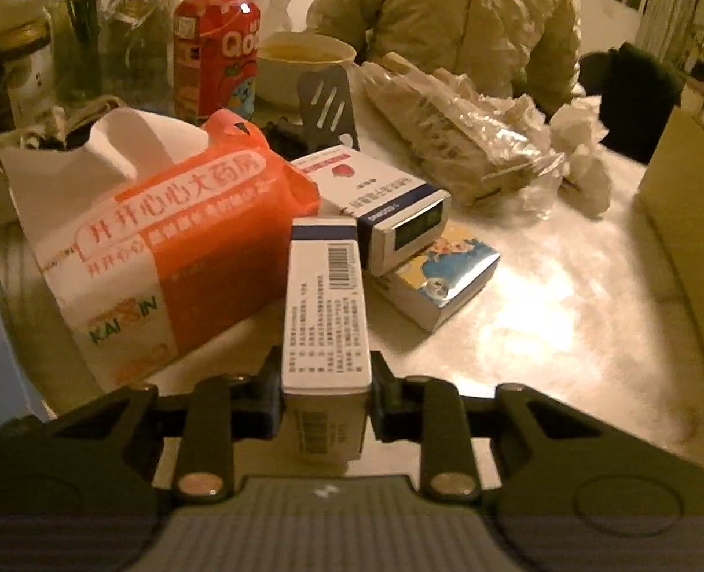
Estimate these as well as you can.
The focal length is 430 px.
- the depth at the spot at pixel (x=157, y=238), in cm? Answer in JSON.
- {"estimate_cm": 14}
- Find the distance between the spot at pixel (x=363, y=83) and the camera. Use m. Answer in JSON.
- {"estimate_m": 0.43}
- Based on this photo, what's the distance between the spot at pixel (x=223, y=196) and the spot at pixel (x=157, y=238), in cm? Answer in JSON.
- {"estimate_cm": 3}
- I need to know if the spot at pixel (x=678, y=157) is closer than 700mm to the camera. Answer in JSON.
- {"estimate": true}
